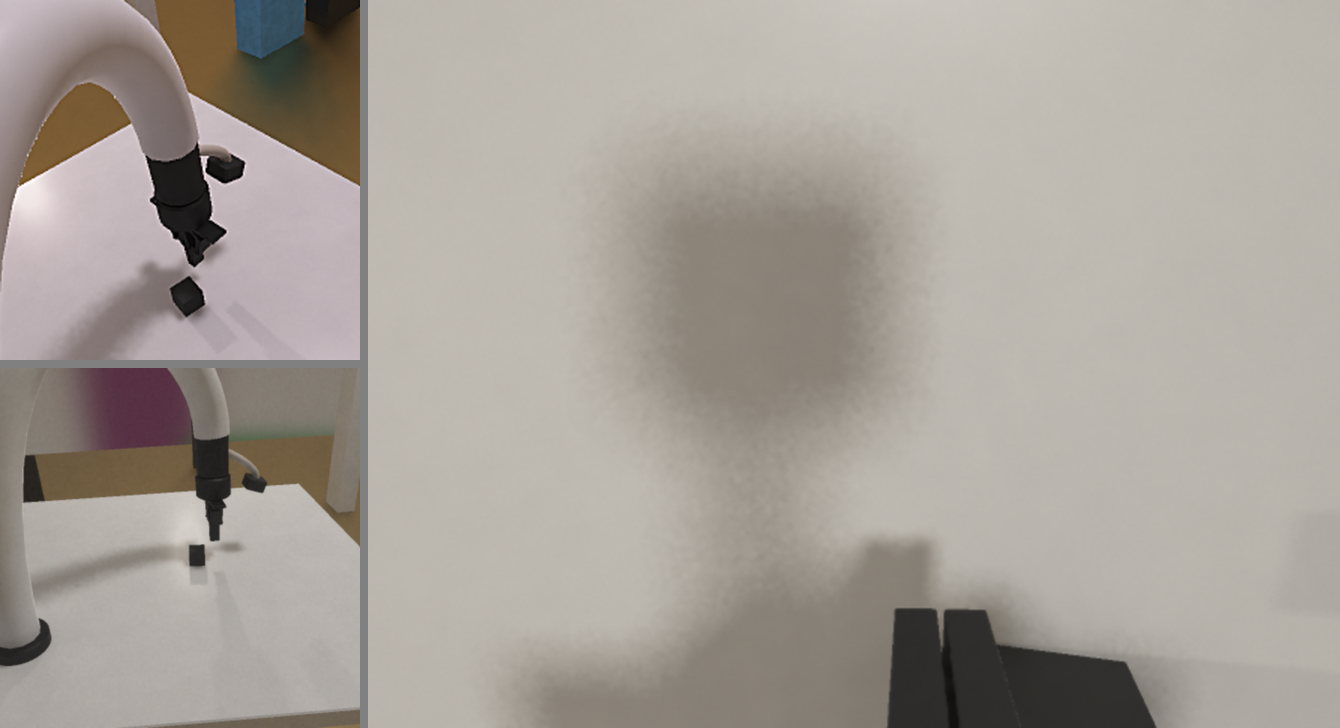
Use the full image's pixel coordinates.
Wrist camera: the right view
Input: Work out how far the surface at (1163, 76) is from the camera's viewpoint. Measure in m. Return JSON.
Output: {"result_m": 0.122}
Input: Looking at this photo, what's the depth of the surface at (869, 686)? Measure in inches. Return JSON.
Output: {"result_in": 6.2}
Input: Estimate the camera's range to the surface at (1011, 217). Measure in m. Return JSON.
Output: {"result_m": 0.128}
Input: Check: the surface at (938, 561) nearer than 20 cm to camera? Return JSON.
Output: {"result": true}
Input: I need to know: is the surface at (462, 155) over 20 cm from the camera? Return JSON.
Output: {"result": false}
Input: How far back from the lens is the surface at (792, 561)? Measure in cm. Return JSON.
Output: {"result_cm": 14.8}
